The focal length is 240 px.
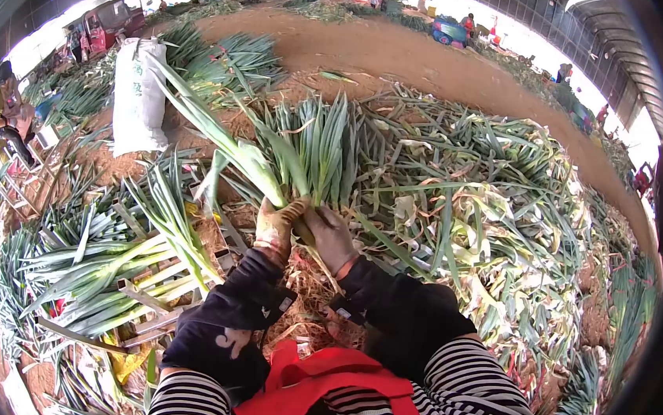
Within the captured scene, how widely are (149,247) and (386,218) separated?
0.914 m

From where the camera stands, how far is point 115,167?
1.068 m

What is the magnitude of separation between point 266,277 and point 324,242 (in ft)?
0.358

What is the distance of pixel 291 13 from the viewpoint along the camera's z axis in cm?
351.4

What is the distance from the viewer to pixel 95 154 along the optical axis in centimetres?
108.2

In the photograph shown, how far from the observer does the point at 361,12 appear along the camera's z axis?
382.4 centimetres

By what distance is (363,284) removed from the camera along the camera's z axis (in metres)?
0.368

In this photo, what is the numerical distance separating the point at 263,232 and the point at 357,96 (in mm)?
1576

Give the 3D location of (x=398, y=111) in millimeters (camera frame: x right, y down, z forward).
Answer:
(489, -677, 1581)

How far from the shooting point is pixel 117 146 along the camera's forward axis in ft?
3.501

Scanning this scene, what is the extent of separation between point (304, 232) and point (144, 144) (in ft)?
4.439

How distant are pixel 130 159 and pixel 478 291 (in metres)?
1.988

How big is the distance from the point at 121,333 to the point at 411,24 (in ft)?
18.929

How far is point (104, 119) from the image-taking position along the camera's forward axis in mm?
1410

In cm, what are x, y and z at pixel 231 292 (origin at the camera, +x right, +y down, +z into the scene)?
(-14.2, 12.4, 31.3)

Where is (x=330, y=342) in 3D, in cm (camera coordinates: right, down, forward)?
(0.6, 44.8, 71.4)

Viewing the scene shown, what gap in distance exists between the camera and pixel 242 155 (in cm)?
36.7

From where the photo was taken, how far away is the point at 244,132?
1327 millimetres
